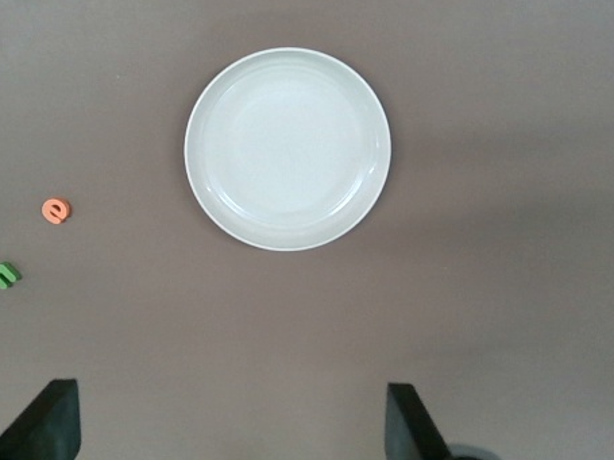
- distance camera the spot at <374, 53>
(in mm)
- 496 mm
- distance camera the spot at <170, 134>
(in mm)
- 509 mm
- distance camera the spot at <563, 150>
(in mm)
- 540 mm
